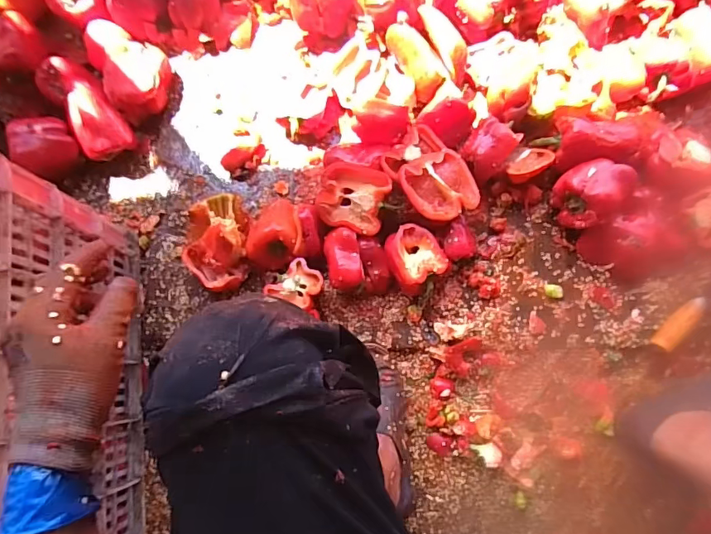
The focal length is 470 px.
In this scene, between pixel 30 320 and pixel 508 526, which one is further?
pixel 508 526

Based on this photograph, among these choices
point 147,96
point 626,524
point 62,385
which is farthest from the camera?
point 147,96

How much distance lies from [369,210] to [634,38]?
1.730ft

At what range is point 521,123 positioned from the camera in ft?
2.277

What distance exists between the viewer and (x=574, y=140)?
2.104 ft

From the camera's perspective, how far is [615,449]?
0.615 m

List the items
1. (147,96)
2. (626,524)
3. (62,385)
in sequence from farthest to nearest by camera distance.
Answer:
(147,96), (626,524), (62,385)

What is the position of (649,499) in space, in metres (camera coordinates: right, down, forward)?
(0.404, 0.320, 0.600)

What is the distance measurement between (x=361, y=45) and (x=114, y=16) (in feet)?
1.251

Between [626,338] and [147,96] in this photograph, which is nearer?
[626,338]

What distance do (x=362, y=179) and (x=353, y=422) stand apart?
0.424 metres

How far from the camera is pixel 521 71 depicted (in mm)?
710

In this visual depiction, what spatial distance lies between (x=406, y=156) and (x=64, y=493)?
538mm

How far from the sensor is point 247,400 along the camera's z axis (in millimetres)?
233

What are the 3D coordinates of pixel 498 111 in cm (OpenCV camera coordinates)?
(21.3, -22.8, 69.0)

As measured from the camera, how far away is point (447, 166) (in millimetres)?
653

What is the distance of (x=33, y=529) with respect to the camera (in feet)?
0.913

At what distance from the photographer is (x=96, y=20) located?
0.752m

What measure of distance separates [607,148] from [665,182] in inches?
4.38

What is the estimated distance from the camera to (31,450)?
29.4 cm

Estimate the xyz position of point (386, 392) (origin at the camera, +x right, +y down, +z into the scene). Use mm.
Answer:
(42, 167, 603)

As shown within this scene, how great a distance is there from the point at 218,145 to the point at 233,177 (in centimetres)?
6.0
